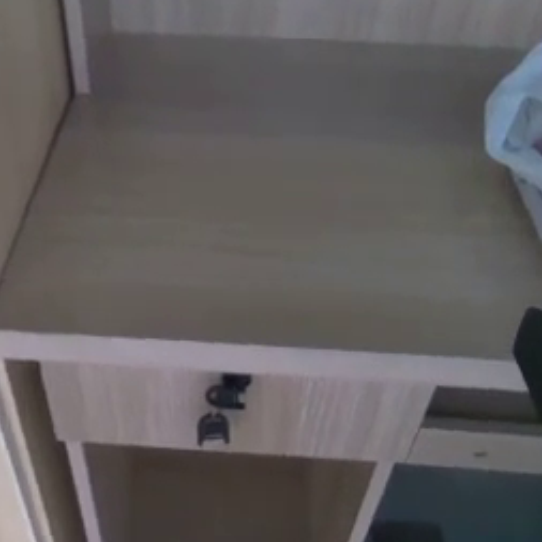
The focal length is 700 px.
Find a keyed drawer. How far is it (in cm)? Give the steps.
Position in the image: (121, 405)
Endpoints: (50, 401), (420, 424)
Apparent size = sqrt((420 - 50)^2 + (424 - 401)^2) = 371 px
Physical size: about 28.3 cm
Depth = focal length * physical size / apparent size = 700 * 28.3 / 371 = 53.4 cm
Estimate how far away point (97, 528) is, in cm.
73.9
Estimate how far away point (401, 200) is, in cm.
56.0
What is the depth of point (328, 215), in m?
0.547
